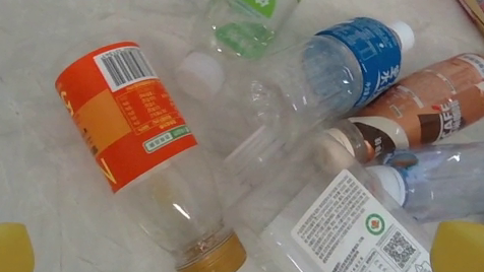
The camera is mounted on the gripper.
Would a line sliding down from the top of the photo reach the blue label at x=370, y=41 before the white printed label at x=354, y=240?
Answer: yes
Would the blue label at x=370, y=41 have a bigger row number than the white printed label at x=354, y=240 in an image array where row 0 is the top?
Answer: no
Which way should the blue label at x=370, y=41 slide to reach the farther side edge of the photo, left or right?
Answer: left
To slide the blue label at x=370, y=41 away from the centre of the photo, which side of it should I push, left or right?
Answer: left
